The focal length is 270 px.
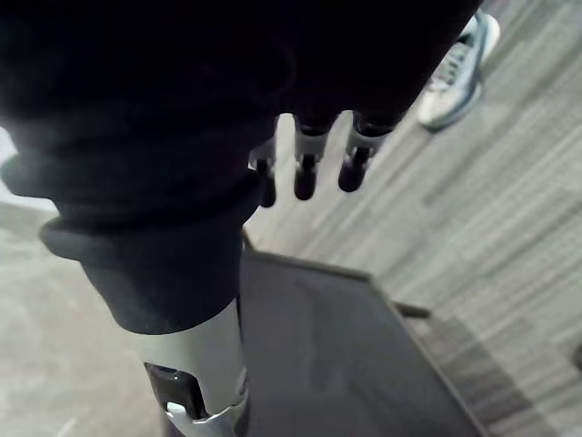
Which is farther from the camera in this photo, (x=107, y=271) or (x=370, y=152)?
(x=370, y=152)

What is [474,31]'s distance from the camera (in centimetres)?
68.5

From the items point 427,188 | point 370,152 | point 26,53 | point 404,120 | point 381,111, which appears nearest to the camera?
point 26,53

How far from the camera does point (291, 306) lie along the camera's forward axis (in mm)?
327

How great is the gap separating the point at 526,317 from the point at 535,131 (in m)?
0.36

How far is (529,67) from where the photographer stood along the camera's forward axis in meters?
0.57

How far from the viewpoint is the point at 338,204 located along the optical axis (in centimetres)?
94.8

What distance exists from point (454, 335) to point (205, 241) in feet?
2.28

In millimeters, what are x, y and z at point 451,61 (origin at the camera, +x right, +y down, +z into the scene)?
(437, -442, 722)

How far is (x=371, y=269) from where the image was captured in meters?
0.80

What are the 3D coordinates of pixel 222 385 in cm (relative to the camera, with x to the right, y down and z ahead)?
(-2.0, 5.0, 8.7)

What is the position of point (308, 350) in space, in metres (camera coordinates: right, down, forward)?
(0.025, 0.130, 0.291)

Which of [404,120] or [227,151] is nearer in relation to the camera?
[227,151]

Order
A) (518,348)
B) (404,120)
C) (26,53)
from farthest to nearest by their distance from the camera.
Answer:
(404,120) → (518,348) → (26,53)

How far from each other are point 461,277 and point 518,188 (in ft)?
0.69

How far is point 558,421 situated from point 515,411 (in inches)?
2.51

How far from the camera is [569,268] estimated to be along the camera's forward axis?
1.535ft

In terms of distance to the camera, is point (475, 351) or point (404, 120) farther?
point (404, 120)

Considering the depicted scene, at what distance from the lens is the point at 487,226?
0.58m

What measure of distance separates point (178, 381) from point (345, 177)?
131 millimetres

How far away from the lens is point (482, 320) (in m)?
0.56

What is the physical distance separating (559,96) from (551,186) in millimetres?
180

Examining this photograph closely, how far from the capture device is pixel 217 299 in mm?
75
